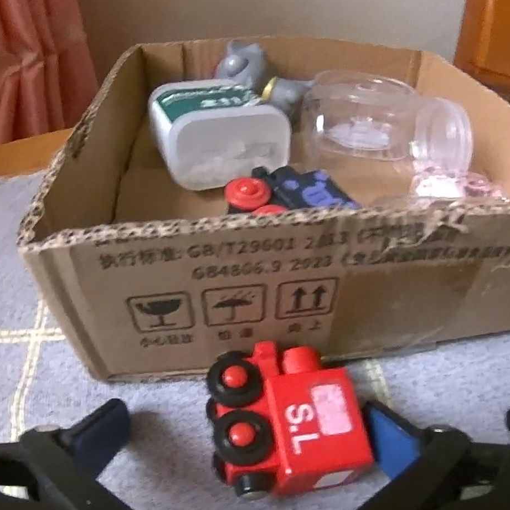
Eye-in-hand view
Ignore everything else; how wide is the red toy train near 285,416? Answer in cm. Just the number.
4.8
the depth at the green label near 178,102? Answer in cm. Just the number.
19.7
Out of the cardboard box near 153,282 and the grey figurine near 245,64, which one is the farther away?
grey figurine
